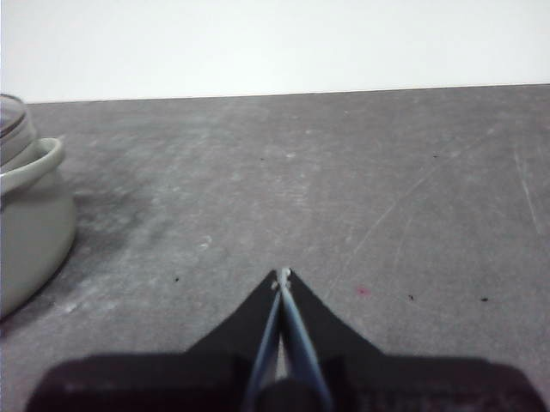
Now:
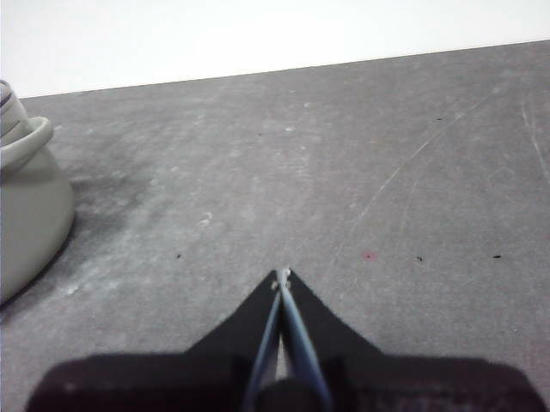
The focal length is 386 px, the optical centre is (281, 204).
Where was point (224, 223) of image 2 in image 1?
[223, 248]
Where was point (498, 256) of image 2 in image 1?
[486, 299]
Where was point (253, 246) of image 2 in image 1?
[251, 274]
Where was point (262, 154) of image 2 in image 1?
[263, 180]
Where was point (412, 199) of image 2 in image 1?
[405, 236]
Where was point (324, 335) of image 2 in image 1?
on the gripper
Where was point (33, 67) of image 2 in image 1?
[40, 75]
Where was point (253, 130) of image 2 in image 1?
[254, 154]
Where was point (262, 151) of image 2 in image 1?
[263, 176]
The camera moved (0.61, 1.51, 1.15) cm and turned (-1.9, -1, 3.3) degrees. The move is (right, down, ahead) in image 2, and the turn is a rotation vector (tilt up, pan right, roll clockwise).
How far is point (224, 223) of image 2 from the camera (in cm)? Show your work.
In image 1: (223, 248)
Lens distortion: small
Corrected for the turn = (223, 248) rotated by (1.9, 1, -3.3) degrees = (232, 238)
Disparity in y = 238 - 223 = 15 px
Pixels from centre = 238 - 204 = 34 px
Depth = (focal length * move down - pixels from centre * move ahead) / disparity = (386 * 1.51 - 34 * 1.15) / 15 = (582.86 - 39.1) / 15 = 543.76 / 15 = 36.3 cm
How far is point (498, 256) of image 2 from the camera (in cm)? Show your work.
In image 1: (486, 299)
Lens distortion: small
Corrected for the turn = (486, 299) rotated by (1.9, 1, -3.3) degrees = (498, 274)
Disparity in y = 274 - 256 = 18 px
Pixels from centre = 274 - 204 = 70 px
Depth = (focal length * move down - pixels from centre * move ahead) / disparity = (386 * 1.51 - 70 * 1.15) / 18 = (582.86 - 80.5) / 18 = 502.36 / 18 = 27.9 cm
